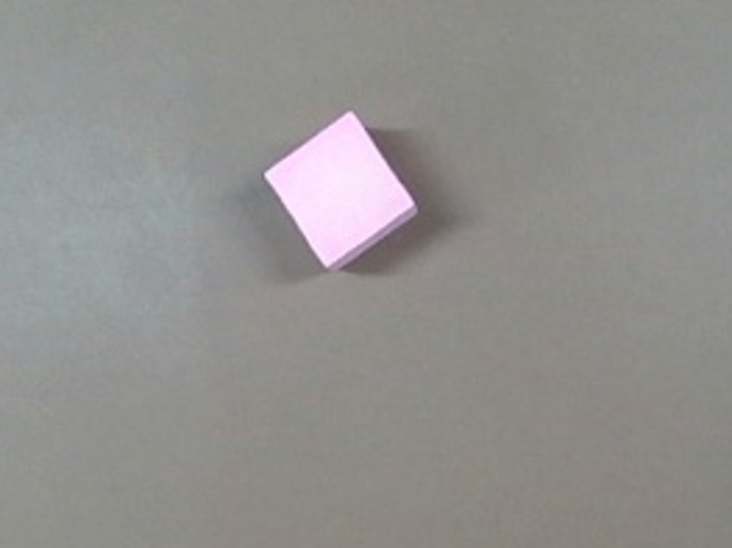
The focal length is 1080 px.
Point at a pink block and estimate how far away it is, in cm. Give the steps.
Position in the image: (340, 193)
Endpoints: (308, 143), (374, 242)
Size in pixels = sqrt((374 - 308)^2 + (242 - 143)^2) = 119 px
Actual size: about 6.5 cm
Distance = focal length * actual size / size in pixels = 1080 * 6.5 / 119 = 59.0 cm
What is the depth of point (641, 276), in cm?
64.2
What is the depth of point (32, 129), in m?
0.654
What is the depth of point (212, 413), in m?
0.665
